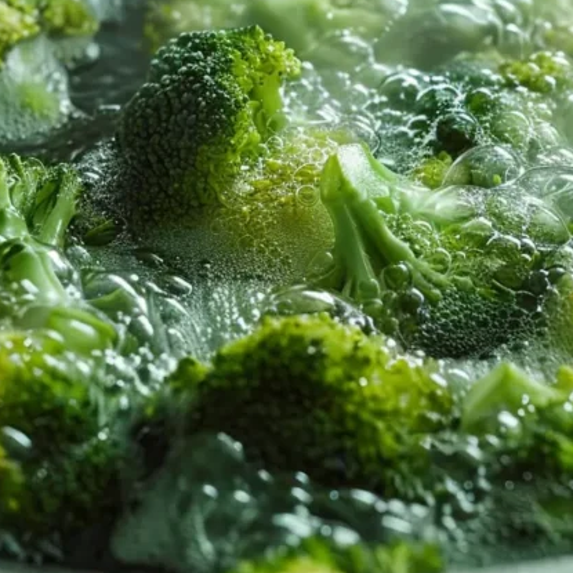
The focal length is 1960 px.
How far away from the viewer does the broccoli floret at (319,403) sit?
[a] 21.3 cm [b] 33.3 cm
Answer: [b] 33.3 cm
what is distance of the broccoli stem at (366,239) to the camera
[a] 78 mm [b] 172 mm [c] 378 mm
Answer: [c] 378 mm
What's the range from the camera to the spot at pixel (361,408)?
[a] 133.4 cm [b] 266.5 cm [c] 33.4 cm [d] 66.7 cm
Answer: [c] 33.4 cm
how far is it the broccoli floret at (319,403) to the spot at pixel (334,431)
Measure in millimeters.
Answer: 6 mm
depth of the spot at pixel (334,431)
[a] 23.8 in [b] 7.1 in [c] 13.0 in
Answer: [c] 13.0 in
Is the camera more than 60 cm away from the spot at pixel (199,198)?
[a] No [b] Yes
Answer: [a] No
